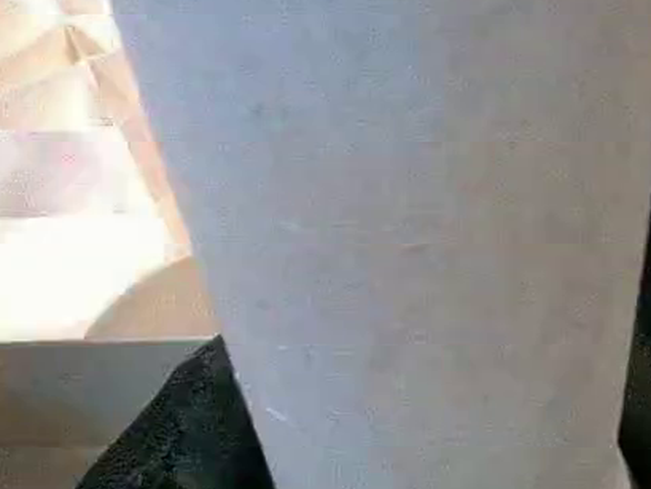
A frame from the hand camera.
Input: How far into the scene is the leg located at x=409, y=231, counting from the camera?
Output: 4.8 centimeters or so.
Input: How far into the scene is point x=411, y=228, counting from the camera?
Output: 4.8 centimeters or so.
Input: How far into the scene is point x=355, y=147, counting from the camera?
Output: 4.6 centimeters or so.
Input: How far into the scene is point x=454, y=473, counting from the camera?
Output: 5.8 centimeters or so.
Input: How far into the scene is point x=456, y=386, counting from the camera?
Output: 5.4 centimeters or so.
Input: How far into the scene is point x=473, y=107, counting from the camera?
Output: 4.4 centimeters or so.
